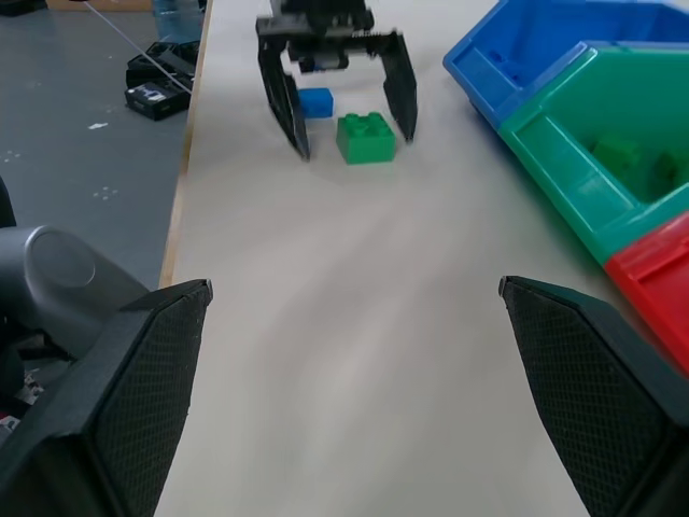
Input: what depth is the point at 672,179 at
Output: ~26.3 centimeters
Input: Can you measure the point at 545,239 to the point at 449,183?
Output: ~6.8 centimeters
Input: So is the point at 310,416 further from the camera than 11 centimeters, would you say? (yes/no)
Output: yes
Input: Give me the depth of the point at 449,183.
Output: ~26.9 centimeters
